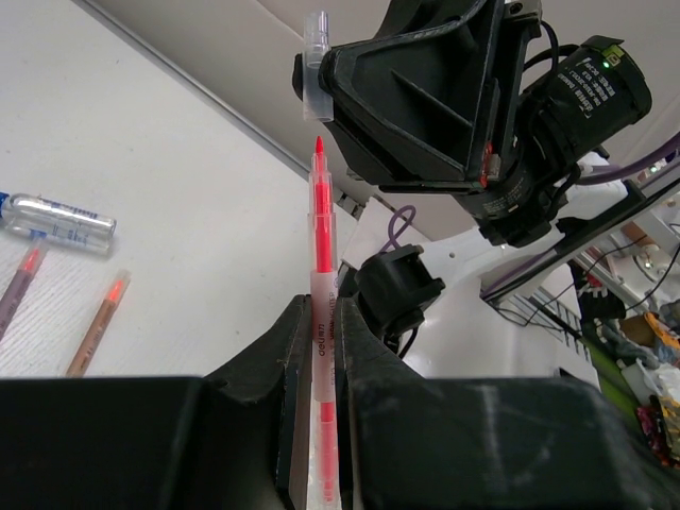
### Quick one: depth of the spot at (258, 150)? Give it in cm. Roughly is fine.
approx. 66 cm

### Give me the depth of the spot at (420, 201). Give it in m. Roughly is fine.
approx. 0.75 m

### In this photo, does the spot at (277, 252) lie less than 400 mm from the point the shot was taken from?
no

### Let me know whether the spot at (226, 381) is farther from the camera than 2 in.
yes

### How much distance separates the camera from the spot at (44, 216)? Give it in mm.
approx. 380 mm

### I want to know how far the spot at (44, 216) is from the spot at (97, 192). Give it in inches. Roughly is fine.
approx. 3 in

